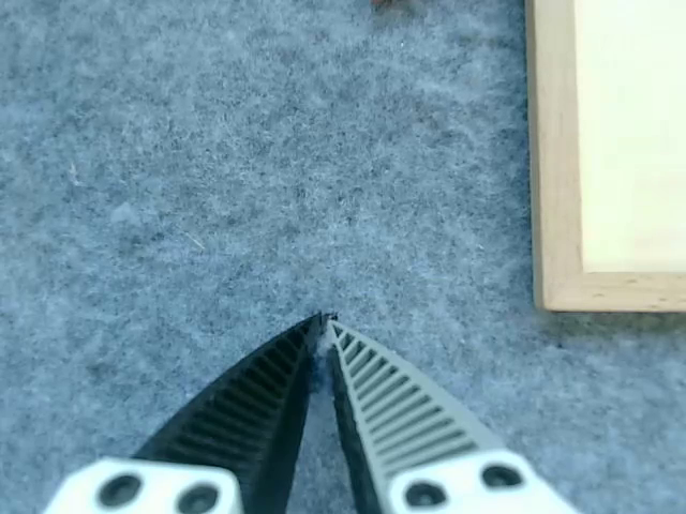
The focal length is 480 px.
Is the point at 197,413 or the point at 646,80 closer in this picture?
the point at 197,413

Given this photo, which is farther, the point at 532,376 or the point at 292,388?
the point at 532,376

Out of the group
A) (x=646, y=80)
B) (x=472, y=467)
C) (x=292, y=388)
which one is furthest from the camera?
(x=646, y=80)

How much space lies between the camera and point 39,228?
0.14 m

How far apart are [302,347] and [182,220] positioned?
0.05 metres

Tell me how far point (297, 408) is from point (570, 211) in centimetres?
8.0

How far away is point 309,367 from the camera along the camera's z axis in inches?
4.69

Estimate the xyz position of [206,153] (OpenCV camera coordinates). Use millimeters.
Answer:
(-38, -29, 136)

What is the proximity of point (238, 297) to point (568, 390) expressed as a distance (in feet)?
0.29

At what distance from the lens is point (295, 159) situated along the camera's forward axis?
0.440 ft

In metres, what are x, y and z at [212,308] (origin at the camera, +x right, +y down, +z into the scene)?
(-0.036, 0.015, 0.134)

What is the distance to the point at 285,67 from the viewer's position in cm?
13.4

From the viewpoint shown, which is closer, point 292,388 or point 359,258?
point 292,388

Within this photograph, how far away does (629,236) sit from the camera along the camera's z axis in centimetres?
12.2

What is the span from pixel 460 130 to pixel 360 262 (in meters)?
0.04

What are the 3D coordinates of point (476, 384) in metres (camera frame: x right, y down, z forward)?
(0.035, 0.033, 0.126)

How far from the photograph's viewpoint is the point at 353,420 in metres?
0.09

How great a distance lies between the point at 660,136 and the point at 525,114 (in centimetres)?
3.3

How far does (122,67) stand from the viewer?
0.14 metres

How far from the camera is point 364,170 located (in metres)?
0.13

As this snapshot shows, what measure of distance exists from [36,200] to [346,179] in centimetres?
8.9

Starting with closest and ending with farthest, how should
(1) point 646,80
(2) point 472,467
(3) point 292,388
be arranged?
1. (2) point 472,467
2. (3) point 292,388
3. (1) point 646,80

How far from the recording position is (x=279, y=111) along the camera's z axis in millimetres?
135
